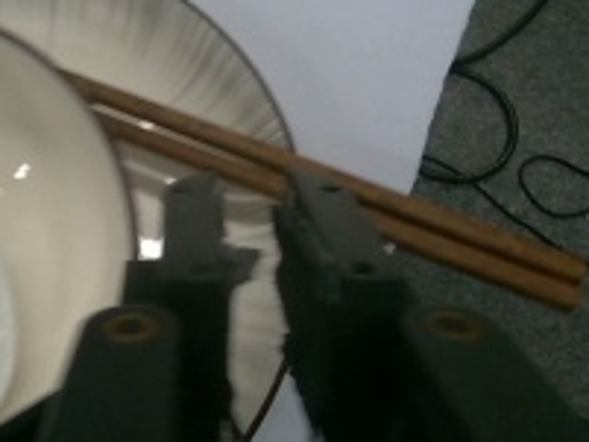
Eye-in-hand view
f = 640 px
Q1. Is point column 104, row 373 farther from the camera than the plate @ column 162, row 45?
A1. no

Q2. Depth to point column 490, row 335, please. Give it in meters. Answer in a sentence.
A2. The distance between the lens and point column 490, row 335 is 0.072 m.

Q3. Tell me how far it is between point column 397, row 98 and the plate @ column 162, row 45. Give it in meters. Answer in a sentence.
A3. Between point column 397, row 98 and the plate @ column 162, row 45, the distance is 0.083 m.

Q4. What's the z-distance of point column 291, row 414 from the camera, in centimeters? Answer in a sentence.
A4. From the lens, point column 291, row 414 is about 19.7 cm away.

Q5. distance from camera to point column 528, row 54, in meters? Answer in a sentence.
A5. The depth of point column 528, row 54 is 0.975 m.

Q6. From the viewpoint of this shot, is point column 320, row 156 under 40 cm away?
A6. yes

